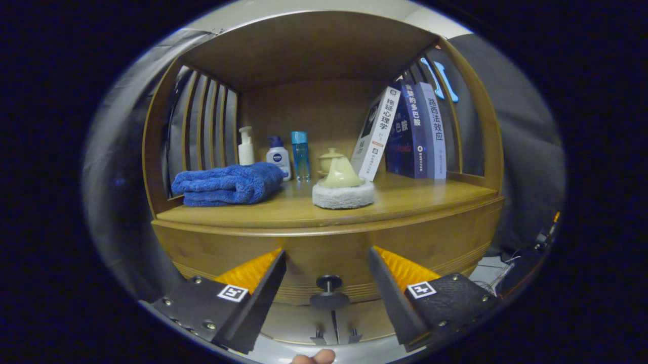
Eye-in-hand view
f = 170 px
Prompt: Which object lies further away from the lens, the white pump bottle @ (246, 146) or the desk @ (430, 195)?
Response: My answer is the white pump bottle.

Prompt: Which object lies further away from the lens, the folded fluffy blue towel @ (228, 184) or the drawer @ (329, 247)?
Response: My answer is the folded fluffy blue towel.

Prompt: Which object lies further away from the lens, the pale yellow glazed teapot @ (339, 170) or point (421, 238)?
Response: My answer is the pale yellow glazed teapot @ (339, 170).

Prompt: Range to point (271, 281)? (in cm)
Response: 10 centimetres or so.

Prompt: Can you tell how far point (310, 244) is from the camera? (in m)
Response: About 0.14 metres from the camera.

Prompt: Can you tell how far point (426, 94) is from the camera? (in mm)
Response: About 251 millimetres.

